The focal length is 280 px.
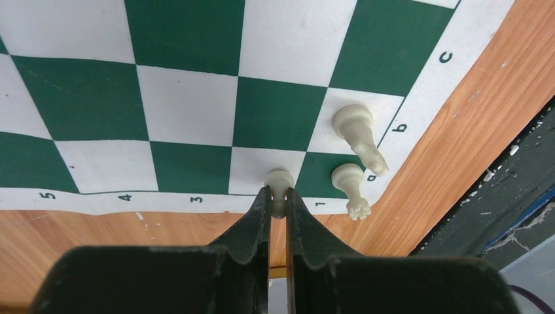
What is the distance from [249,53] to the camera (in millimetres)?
103

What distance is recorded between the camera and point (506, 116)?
0.472 feet

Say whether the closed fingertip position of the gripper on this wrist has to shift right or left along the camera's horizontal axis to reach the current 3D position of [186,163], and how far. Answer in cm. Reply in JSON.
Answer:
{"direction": "left", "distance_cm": 4.6}

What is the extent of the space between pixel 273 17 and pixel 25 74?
0.090 metres

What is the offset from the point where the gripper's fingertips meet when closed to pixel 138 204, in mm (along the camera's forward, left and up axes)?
(9, 80, -8)

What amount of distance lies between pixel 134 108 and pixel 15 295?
0.227 metres

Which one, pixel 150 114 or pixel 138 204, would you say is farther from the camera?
pixel 138 204

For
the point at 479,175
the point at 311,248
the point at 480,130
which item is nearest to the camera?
the point at 311,248

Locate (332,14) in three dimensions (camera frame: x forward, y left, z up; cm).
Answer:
(9.7, -1.7, 5.0)

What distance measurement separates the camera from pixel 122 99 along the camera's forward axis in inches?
4.36

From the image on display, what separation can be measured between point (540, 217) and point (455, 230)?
2.39 inches

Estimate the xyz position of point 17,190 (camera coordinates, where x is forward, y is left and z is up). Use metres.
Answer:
(0.139, 0.132, -0.015)

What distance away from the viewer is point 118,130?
4.76 inches

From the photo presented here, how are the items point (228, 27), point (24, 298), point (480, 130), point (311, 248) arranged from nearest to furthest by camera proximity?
point (311, 248) → point (228, 27) → point (480, 130) → point (24, 298)

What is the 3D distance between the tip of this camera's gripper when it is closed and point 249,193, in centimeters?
2.2

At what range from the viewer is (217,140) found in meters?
0.132

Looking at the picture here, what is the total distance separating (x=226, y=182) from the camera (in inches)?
6.04

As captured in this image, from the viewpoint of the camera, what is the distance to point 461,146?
0.512ft

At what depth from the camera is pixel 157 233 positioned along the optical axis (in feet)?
0.603

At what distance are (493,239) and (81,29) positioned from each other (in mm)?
316

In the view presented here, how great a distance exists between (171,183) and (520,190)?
0.233m

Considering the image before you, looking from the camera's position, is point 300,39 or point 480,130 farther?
point 480,130

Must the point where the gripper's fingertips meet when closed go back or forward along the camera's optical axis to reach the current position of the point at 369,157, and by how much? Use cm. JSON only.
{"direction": "back", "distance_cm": 3.7}

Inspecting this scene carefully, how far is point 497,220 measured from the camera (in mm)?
225

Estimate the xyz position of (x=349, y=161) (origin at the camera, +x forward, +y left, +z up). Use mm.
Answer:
(153, -36, -1)

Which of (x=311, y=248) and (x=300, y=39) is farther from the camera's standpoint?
(x=300, y=39)

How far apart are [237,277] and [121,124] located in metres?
0.105
